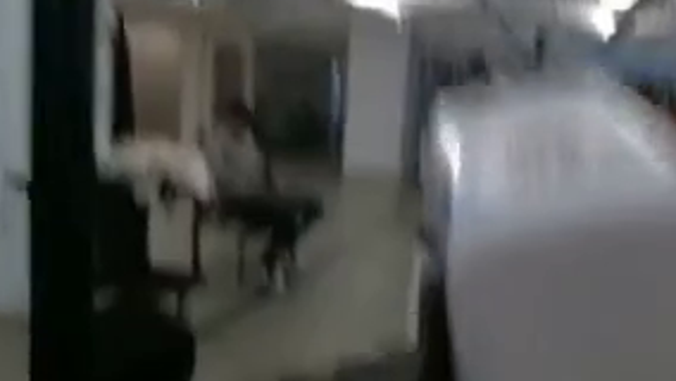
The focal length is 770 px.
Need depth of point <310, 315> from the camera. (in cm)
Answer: 430.9 centimetres.
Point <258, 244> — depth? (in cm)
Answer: 492.7 centimetres.
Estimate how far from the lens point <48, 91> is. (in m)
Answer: 0.600 metres.
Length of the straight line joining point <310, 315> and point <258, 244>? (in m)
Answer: 0.781 metres.
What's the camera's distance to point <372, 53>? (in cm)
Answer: 509.6 centimetres.
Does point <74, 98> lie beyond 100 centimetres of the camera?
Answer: No.
